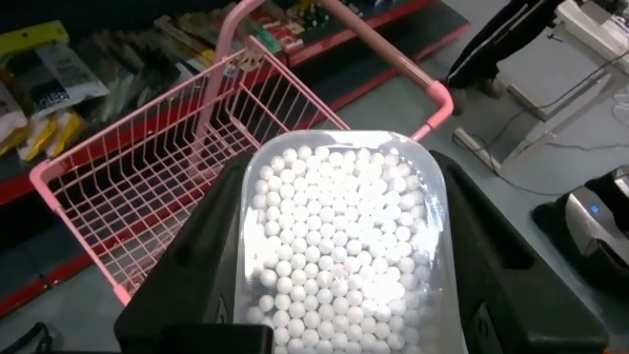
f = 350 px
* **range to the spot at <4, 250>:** 98.7cm.
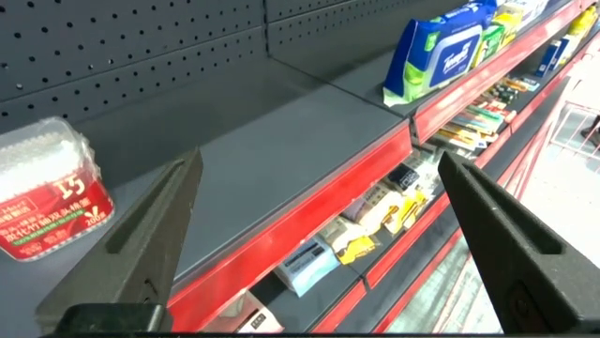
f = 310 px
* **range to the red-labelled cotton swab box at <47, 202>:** 25.7cm.
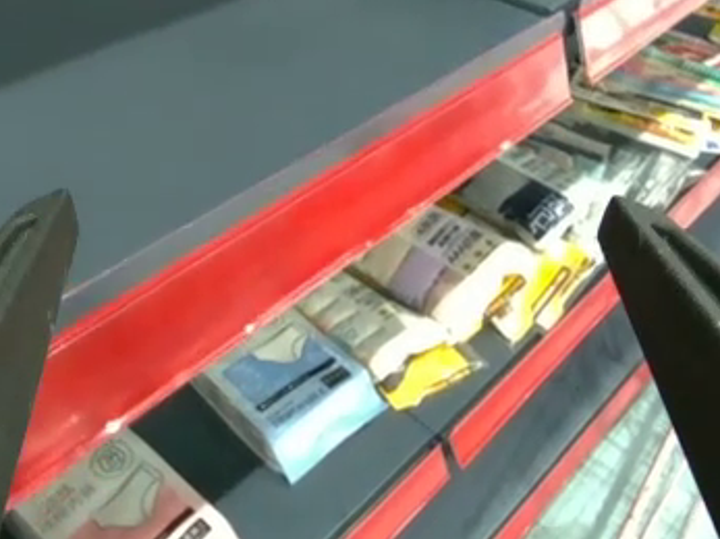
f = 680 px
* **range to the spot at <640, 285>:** 12.5cm.
